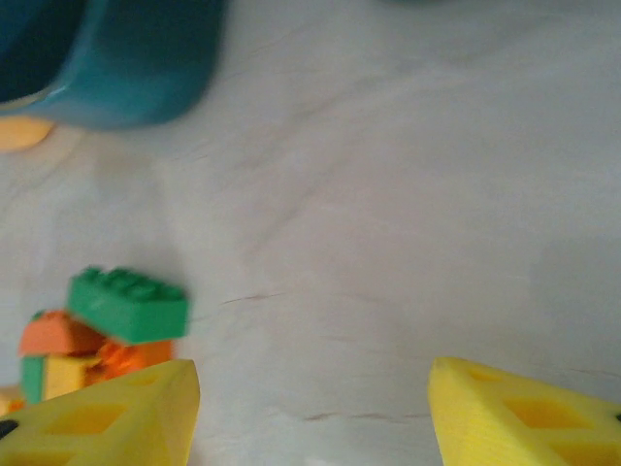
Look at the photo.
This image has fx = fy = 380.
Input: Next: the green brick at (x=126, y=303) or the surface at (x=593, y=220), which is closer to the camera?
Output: the surface at (x=593, y=220)
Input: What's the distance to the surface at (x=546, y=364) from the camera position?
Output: roughly 4.2 in
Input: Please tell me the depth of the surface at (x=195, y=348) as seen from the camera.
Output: roughly 7.4 in
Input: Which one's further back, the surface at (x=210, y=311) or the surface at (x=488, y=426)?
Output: the surface at (x=210, y=311)
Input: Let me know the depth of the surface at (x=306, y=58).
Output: roughly 6.5 in
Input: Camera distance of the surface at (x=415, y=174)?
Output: roughly 5.2 in
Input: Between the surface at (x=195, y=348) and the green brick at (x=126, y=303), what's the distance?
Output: roughly 1.6 in
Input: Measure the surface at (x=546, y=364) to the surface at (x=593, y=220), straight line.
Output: roughly 1.6 in
